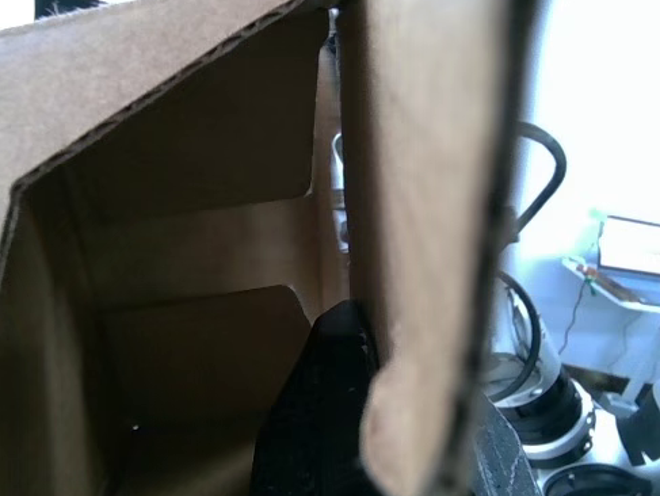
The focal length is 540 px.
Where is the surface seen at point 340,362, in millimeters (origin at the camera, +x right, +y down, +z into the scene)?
(1, 16, 73)

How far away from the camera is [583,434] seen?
331 millimetres

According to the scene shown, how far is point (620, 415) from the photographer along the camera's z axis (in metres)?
0.378

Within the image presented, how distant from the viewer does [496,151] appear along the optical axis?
0.171ft

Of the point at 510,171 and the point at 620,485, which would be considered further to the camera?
the point at 620,485

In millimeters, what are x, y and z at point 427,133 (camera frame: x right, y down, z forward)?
(12, -14, 64)

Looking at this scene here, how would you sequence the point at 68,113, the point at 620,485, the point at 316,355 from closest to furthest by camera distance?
1. the point at 68,113
2. the point at 316,355
3. the point at 620,485

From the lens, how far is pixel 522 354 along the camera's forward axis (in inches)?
12.47

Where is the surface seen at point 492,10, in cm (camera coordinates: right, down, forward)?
(1.5, -2.3, 5.2)

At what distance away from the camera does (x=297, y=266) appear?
0.162 metres

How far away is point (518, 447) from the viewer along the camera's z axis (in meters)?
0.068

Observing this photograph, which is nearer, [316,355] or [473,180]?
[473,180]

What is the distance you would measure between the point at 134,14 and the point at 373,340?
0.170 ft

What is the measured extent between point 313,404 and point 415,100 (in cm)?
4.0

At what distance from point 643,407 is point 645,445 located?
2.6cm

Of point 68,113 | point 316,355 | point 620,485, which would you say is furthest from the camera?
point 620,485

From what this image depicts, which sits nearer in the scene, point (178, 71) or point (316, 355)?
point (178, 71)

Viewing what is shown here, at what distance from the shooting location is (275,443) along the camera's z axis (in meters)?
0.064

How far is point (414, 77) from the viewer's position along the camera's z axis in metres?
0.067

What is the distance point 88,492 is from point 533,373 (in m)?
0.260

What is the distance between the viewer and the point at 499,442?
67 millimetres

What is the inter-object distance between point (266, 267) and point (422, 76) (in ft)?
0.338
